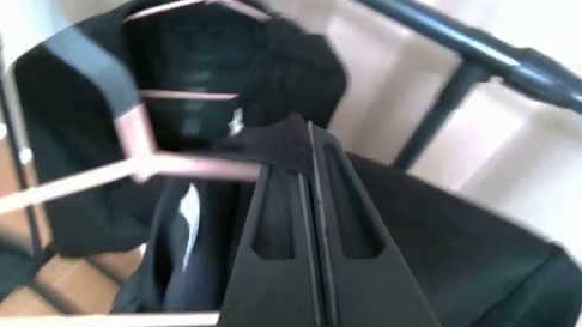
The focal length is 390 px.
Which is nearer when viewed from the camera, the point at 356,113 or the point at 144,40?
the point at 144,40

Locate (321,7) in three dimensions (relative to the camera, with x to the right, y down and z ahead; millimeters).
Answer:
(43, -222, 546)

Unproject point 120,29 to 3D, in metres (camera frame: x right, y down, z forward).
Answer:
(-0.173, -0.136, 0.379)

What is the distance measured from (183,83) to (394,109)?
32.0 cm

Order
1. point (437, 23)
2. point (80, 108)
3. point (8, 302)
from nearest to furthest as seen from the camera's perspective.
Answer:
point (437, 23)
point (80, 108)
point (8, 302)

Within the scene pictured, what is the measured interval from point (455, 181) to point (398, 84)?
193 mm

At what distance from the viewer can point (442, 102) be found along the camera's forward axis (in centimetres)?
33.8

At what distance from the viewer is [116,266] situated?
4.112 ft

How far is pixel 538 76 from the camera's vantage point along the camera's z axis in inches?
11.36

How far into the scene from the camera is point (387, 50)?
0.551m

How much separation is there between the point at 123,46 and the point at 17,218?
3.661 ft

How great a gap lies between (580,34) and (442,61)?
14.8 centimetres

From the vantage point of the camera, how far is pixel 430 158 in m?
0.635

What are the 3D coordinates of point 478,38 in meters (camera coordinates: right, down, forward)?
(0.144, -0.096, 0.299)

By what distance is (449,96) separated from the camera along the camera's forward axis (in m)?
0.331

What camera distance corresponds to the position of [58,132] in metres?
0.435

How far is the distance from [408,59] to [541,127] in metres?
0.195

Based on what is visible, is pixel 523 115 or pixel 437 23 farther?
pixel 523 115

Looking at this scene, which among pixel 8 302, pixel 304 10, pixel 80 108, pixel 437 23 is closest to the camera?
pixel 437 23

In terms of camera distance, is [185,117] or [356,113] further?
[356,113]

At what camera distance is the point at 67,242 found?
61.5 centimetres

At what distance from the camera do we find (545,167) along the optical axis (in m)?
0.545

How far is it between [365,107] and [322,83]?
0.130 meters
